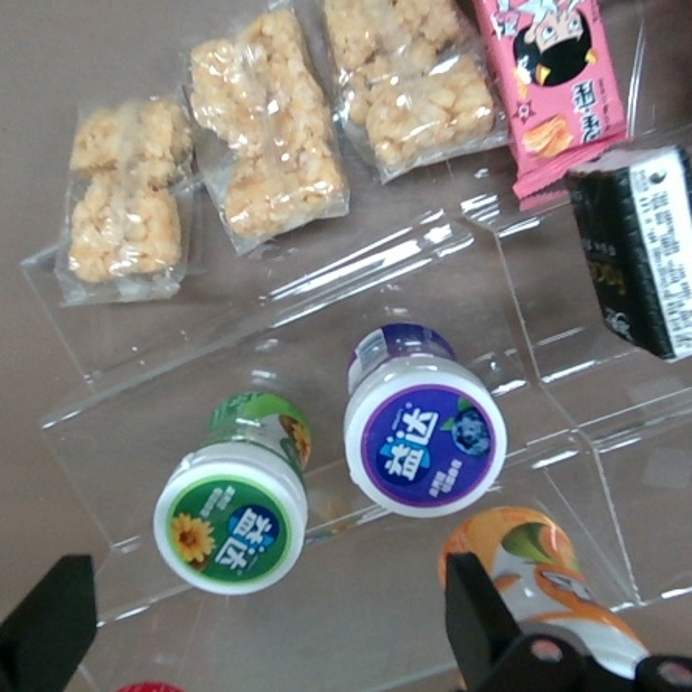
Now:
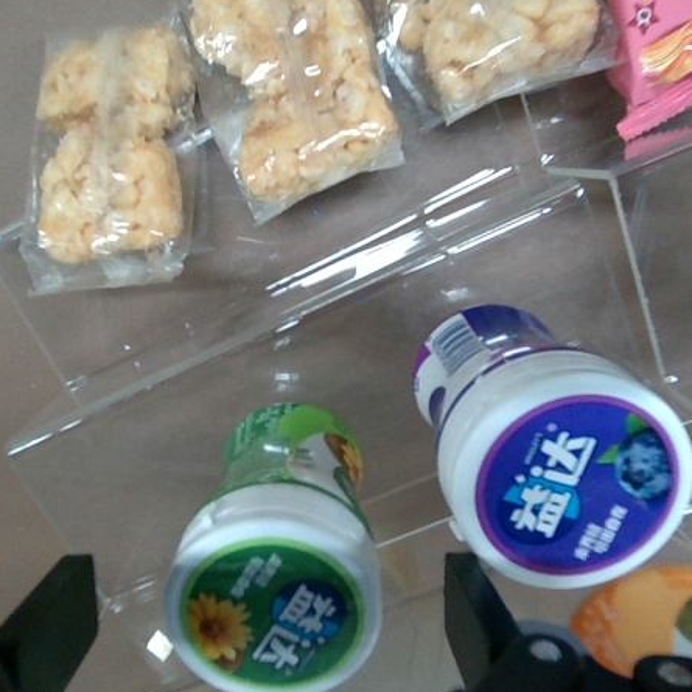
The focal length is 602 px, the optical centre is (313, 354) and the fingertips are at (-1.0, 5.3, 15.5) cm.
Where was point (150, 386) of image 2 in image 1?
[151, 377]
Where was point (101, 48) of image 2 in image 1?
[121, 116]
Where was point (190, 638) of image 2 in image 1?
[173, 545]
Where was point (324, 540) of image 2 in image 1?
[264, 478]
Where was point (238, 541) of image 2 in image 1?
[206, 476]
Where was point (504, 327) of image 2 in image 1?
[404, 338]
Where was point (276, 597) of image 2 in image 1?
[231, 517]
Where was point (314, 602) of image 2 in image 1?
[257, 521]
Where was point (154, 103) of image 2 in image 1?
[161, 160]
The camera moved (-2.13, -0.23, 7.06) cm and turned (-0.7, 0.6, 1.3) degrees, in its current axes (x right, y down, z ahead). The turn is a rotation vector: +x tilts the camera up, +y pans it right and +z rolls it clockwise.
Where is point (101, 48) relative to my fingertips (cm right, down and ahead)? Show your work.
Same point in image 1: (121, 116)
Lens distortion: small
Without the rotation = (121, 116) rotated by (0.7, -0.6, -1.3) degrees = (108, 111)
Parallax in y = 111 - 48 = 63 px
Pixels from centre = 111 - 354 = -243 px
Depth = (focal length * move down - pixels from centre * move ahead) / parallax = (602 * (-0.23) - (-243) * 7.06) / 63 = (-138.46 - (-1715.58)) / 63 = 1577.12 / 63 = 25.0 cm
Right of the camera ≈ -8.9 cm
Down from the camera ≈ -12.8 cm
From the fingertips = (right, down, depth) - fingertips = (-8.9, -12.8, 25.0) - (-1.0, 5.3, 15.5) = (-7.9, -18.1, 9.5) cm
Would the fingertips close on that exact spot? no
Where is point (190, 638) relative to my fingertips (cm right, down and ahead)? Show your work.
Same point in image 1: (173, 545)
Lens distortion: small
Without the rotation = (173, 545) rotated by (0.7, -0.6, -1.3) degrees = (171, 541)
Parallax in y = 541 - 638 = -97 px
Pixels from centre = 541 - 354 = 187 px
Depth = (focal length * move down - pixels from centre * move ahead) / parallax = (602 * (-0.23) - 187 * 7.06) / (-97) = (-138.46 - 1320.22) / (-97) = -1458.68 / (-97) = 15.0 cm
Right of the camera = (x - centre x) * depth / focal length = (190 - 313) * 15.0 / 602 = -3.1 cm
Down from the camera = (y - centre y) * depth / focal length = (638 - 354) * 15.0 / 602 = 7.1 cm
From the fingertips = (right, down, depth) - fingertips = (-3.1, 7.1, 15.0) - (-1.0, 5.3, 15.5) = (-2.1, 1.8, -0.5) cm
Would the fingertips close on that exact spot? maybe
